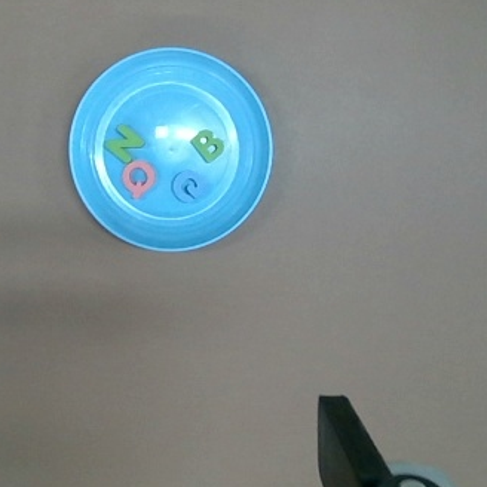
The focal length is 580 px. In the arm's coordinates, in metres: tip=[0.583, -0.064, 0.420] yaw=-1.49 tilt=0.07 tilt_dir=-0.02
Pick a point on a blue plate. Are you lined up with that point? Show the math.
Blue plate: pixel (170, 229)
Where the gripper would land: (168, 241)
Error right in the image ~ 0.001 m
Error up in the image ~ 0.011 m
Image right, in the arm's axes = (cos(yaw), sin(yaw)) = (cos(-1.49), sin(-1.49)) = (0.081, -0.997)
Image up, in the arm's axes = (-sin(yaw), cos(yaw)) = (0.997, 0.081)
Move = error right * image right + error up * image up = 0.001 * (0.081, -0.997) + 0.011 * (0.997, 0.081) = (0.011, 0.000) m
Target = tip + move = (0.583, -0.064) + (0.011, 0.000) = (0.594, -0.064) m
Length of the move = sqrt(0.011**2 + 0.000**2) = 0.011 m
Lined up (within 0.02 m)? 0.011 < 0.02, so yes
